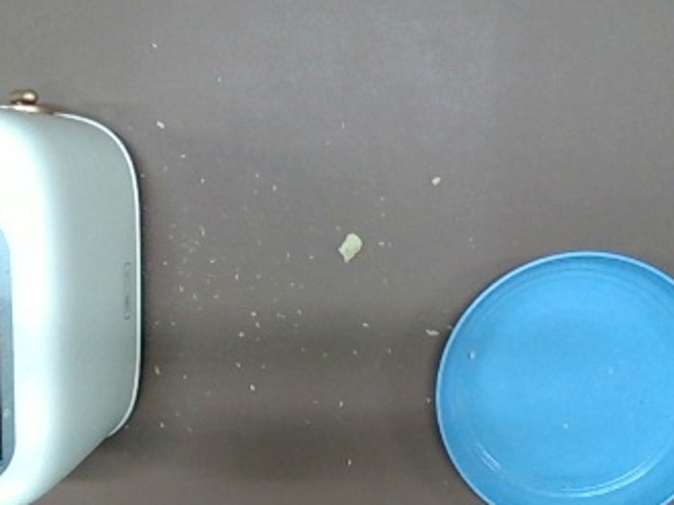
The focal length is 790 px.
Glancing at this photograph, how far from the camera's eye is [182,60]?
1.784ft

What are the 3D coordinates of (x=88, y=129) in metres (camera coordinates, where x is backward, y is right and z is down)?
(-0.508, -0.161, -0.080)

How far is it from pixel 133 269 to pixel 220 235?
0.07 m

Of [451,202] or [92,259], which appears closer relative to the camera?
[92,259]

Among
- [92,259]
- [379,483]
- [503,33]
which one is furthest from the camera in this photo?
[379,483]

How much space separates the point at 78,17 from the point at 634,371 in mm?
458

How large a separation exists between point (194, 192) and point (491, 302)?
22.1cm

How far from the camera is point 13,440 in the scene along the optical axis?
409mm

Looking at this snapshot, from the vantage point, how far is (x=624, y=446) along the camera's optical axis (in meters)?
0.56

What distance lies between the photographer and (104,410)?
1.617ft

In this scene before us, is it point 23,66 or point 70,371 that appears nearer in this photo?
point 70,371

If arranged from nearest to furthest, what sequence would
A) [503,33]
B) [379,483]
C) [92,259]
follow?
1. [92,259]
2. [503,33]
3. [379,483]

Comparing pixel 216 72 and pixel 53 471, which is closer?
pixel 53 471

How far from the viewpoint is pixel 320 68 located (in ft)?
1.78

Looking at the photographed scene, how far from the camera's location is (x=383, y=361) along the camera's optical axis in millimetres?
563

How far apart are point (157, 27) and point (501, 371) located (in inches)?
13.31

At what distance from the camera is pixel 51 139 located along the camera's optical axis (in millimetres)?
426

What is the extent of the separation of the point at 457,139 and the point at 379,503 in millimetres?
268

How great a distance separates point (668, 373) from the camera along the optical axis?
1.806ft

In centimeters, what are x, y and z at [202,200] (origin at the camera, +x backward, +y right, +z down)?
(-55.4, -9.5, -3.6)

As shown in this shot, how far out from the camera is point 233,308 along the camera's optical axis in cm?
56.2

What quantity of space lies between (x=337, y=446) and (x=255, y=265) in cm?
14.4

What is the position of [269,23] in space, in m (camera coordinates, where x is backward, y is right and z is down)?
(-0.540, -0.046, -0.156)
